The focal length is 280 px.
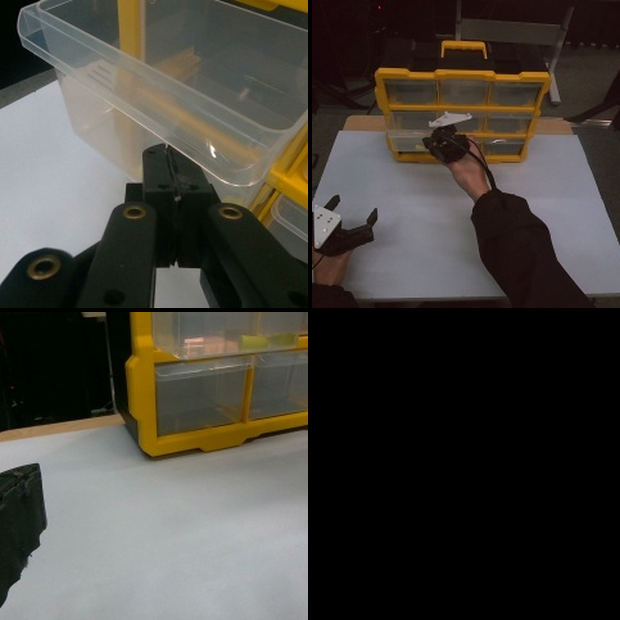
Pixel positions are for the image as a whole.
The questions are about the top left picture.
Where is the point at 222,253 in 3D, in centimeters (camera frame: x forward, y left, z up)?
(6.5, -1.6, -2.3)

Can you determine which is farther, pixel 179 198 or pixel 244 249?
pixel 179 198

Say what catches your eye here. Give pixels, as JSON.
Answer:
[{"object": "clear drawer", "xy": [200, 96]}]

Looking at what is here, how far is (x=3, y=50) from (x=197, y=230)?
1.273 metres

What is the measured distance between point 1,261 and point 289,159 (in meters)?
0.246

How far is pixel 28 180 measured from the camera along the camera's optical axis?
29.9 centimetres

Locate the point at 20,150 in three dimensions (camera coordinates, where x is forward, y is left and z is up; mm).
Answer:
(325, 159, 4)

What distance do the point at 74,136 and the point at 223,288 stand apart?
0.302 m

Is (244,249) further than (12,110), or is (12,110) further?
(12,110)

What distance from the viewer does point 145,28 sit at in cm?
18.5

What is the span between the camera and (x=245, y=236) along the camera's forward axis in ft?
0.215

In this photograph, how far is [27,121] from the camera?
1.172 ft

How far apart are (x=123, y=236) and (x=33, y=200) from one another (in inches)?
9.86

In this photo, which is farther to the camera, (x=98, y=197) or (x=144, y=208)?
(x=98, y=197)

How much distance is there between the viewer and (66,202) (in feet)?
0.928

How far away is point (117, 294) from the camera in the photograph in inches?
1.96

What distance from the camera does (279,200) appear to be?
0.562 ft

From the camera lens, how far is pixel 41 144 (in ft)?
1.089
